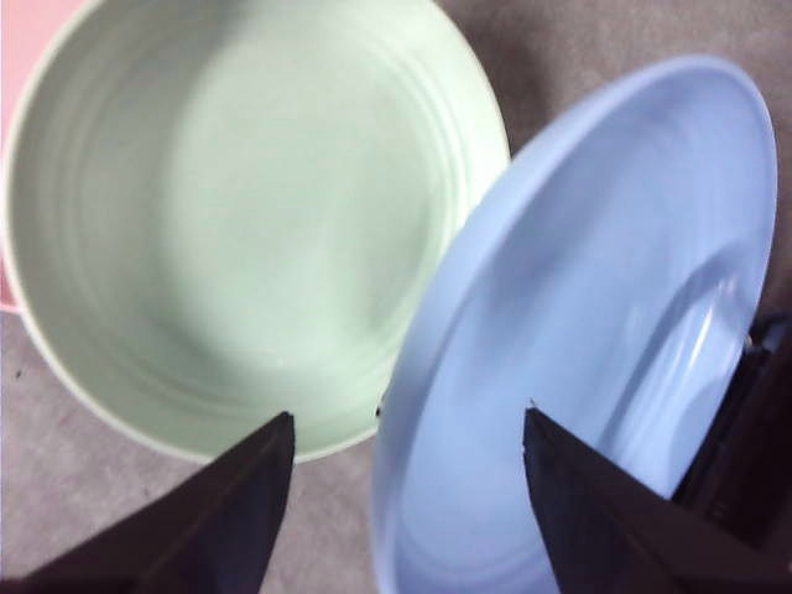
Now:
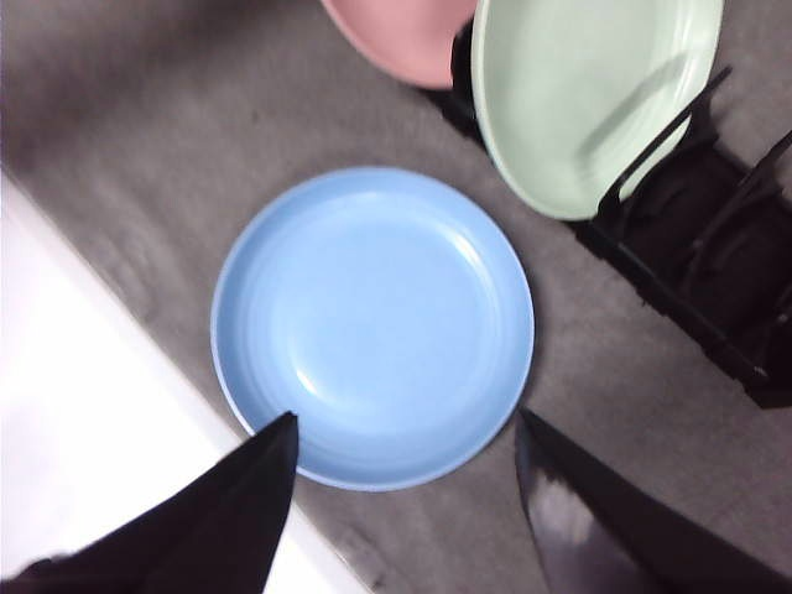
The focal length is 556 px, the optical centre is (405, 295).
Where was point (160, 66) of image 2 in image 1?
out of view
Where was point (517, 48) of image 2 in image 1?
[179, 275]
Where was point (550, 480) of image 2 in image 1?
on the gripper
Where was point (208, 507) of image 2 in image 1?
on the gripper
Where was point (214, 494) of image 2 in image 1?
on the gripper
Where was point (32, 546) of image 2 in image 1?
out of view
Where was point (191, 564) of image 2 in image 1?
on the gripper
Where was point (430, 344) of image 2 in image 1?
out of view
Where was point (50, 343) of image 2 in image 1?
out of view
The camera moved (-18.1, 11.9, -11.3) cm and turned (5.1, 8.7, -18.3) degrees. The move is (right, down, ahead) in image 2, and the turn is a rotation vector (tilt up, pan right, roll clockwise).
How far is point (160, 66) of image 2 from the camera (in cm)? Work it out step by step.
Same point in image 1: out of view, so can't triangulate
Depth ≈ 41.6 cm
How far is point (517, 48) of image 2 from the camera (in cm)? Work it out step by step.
Same point in image 1: (179, 275)
Lens distortion: small
Without the rotation = (179, 275) rotated by (-5.1, -8.7, 18.3) degrees = (88, 235)
Disparity in x = 88 − 517 = -429 px
Pixels from centre = 88 − 405 = -317 px
Depth = (focal length × move right − pixels from centre × move ahead) / disparity = (556 × (-18.1) − (-317) × (-11.3)) / (-429) = (-10063.6 − 3582.1) / (-429) = -13645.7 / (-429) = 31.8 cm
